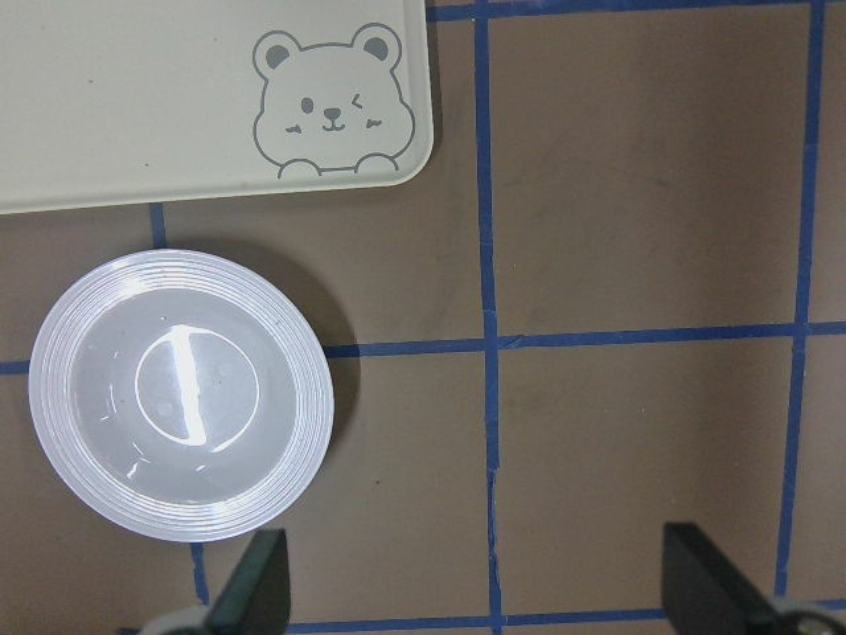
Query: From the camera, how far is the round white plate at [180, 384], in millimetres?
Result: The camera is 473 millimetres from the round white plate at [180, 384].
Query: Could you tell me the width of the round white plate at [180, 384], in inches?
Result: Looks like 9 inches.
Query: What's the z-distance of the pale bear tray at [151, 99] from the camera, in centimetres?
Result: The camera is 44 centimetres from the pale bear tray at [151, 99].
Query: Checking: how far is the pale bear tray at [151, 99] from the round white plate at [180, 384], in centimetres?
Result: Straight line: 21 centimetres.
